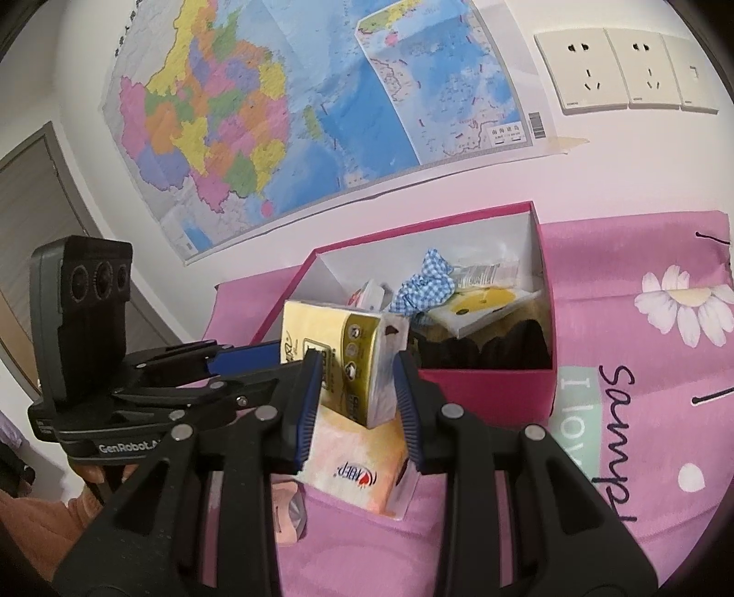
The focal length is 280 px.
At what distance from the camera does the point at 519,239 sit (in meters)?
0.250

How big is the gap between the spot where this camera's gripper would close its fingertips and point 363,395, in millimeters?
17

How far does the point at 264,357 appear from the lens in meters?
0.170

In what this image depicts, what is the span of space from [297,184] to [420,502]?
0.417m

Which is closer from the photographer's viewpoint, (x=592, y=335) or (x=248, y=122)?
(x=592, y=335)

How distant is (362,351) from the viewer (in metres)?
0.118

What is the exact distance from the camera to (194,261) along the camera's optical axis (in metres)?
0.738

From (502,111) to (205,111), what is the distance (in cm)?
44.6

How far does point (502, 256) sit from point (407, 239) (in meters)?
0.109

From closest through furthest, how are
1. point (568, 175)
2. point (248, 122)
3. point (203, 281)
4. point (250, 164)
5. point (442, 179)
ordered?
point (568, 175)
point (442, 179)
point (248, 122)
point (250, 164)
point (203, 281)

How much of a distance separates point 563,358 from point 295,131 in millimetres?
407

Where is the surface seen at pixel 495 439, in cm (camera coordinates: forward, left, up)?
(6.4, -3.9, -4.2)

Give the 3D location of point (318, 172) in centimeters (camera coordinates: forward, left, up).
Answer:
(36.7, 5.3, 16.0)

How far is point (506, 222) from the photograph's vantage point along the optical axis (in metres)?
0.245

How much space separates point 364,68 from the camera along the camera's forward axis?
0.796 feet

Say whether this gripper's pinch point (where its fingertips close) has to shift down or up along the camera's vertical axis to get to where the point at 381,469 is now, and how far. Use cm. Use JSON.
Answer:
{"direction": "down", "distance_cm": 8.3}

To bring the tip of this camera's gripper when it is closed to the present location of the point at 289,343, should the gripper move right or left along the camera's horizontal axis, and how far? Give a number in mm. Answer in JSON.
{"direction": "left", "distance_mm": 38}

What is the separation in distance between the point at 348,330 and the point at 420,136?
253 mm

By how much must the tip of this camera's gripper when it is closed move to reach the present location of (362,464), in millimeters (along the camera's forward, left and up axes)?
(37, -3, -84)

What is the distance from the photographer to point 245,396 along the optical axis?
0.372 ft

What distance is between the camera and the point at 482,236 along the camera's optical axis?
0.881ft

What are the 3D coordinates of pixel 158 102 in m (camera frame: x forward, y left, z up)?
(0.378, 0.410, 0.385)

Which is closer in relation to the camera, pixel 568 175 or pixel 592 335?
pixel 592 335

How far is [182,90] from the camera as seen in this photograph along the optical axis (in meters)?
0.342

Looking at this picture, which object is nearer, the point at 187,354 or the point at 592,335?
the point at 187,354

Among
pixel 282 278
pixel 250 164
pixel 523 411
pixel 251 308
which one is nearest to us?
pixel 523 411

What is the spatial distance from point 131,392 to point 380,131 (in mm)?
333
